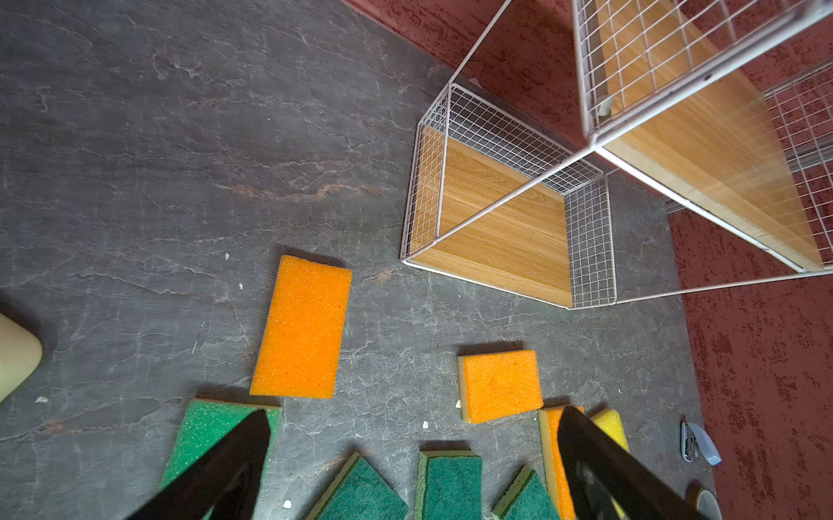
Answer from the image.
Operator: If the photo were flipped upside down, which of the orange sponge at [296, 367] or the dark green sponge at [525, 502] would end up nearer the top edge?
[A] the orange sponge
[B] the dark green sponge
Robot: B
Operator: With y measured upward from the image's bottom edge, is the y of the orange sponge at [296, 367] greater than the y of the dark green sponge at [525, 502]?
[A] no
[B] yes
Robot: B
Operator: To guide a person at the camera from the orange sponge at [296, 367] to the dark green sponge at [525, 502], do I say go left or right?
[A] right
[B] left
Robot: A
Operator: Someone meant to say 'the right one' of the dark green sponge at [525, 502] and the orange sponge at [296, 367], as the camera sees them, but said 'the left one' by mistake. Which did they intend, the orange sponge at [296, 367] or the dark green sponge at [525, 502]?
[A] the orange sponge
[B] the dark green sponge
Robot: B
